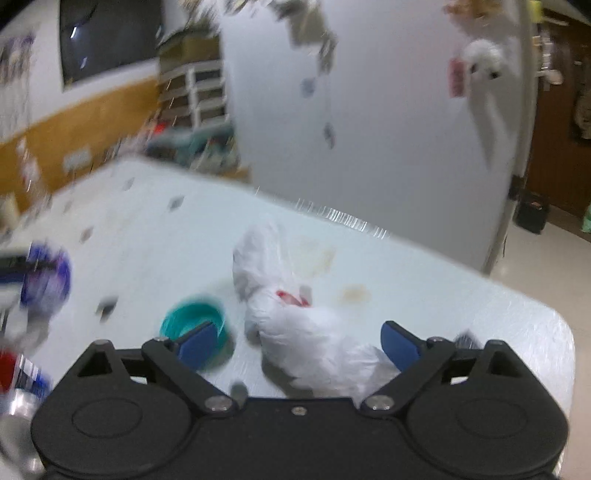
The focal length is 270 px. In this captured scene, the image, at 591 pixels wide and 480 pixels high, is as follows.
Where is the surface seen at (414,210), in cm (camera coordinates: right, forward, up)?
(34.8, 79.3, 14.0)

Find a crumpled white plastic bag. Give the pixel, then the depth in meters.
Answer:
[295, 314], 0.129 meters

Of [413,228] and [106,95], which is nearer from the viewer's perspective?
[413,228]

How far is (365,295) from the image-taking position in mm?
213

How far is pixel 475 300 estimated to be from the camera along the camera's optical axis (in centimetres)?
19.3

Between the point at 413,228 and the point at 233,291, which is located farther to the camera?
the point at 413,228

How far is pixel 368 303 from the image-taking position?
0.206 metres

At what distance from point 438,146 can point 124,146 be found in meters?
1.335

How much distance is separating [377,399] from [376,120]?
0.823 meters

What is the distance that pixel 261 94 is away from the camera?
0.965m

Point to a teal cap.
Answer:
[194,325]

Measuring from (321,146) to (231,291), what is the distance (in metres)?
0.816

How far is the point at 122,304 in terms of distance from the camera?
0.224m

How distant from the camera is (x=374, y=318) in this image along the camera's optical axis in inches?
7.64

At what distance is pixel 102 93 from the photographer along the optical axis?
3.280 ft

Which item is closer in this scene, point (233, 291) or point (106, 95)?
point (233, 291)

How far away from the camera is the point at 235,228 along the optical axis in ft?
1.035

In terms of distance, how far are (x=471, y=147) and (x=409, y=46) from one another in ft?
1.034

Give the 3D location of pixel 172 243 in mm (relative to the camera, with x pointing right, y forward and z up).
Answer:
(-157, 305, 14)
